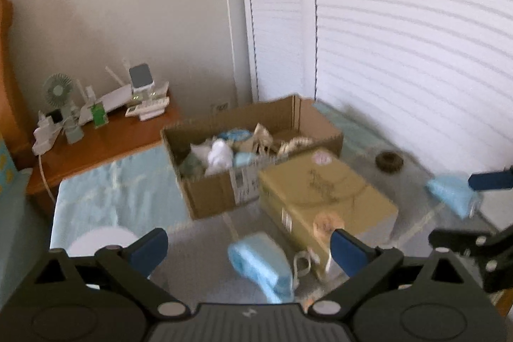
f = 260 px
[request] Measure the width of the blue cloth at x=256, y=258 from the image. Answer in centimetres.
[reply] 4.1 cm.
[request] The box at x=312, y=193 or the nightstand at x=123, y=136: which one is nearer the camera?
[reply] The box.
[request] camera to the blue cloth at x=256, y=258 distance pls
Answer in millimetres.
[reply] 229 mm.
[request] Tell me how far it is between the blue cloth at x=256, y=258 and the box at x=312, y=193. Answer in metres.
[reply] 0.083 m.
